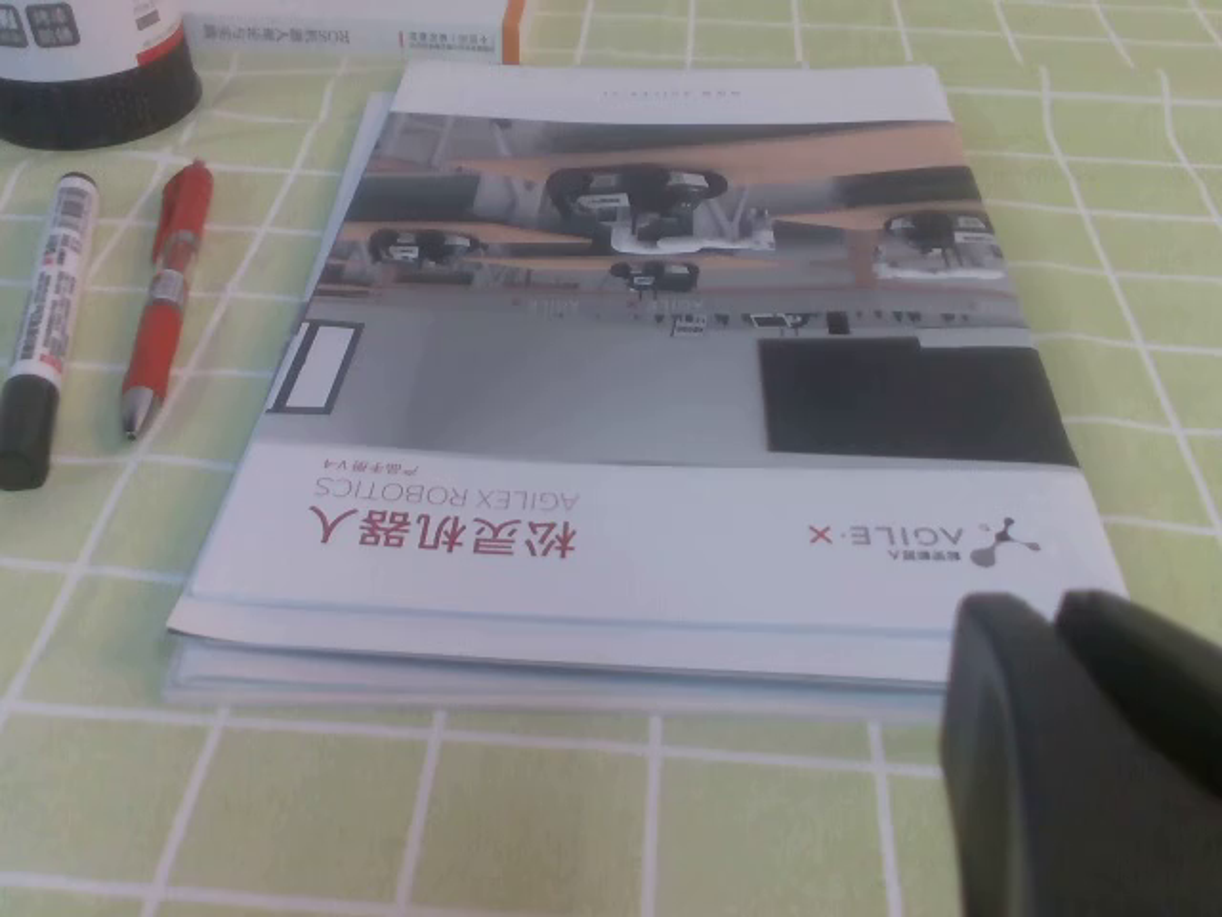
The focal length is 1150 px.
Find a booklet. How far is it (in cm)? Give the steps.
Pixel: (659, 383)
Edge pixels: (280, 372), (1046, 374)
Apparent size = √((1046 − 280)² + (374 − 372)²) = 766 px
Actual size ≈ 21.0 cm
Depth = focal length × actual size / apparent size = 1150 × 21.0 / 766 = 31.5 cm
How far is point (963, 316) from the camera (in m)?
0.34
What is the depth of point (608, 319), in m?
0.34
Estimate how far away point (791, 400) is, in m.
0.32
